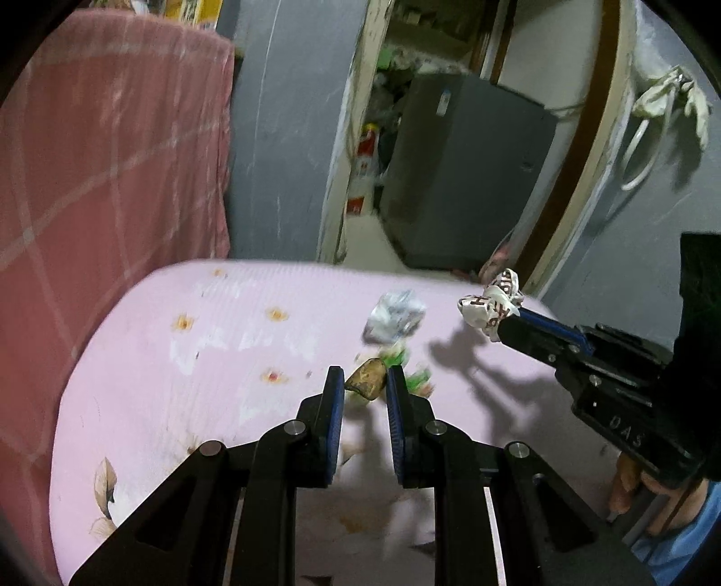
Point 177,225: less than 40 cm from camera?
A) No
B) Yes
B
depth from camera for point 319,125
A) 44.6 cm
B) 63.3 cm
A
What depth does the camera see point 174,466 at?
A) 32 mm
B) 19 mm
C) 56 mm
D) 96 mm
D
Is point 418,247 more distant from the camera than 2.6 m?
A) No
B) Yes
A
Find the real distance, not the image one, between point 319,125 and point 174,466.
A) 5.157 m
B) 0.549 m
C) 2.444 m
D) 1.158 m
B
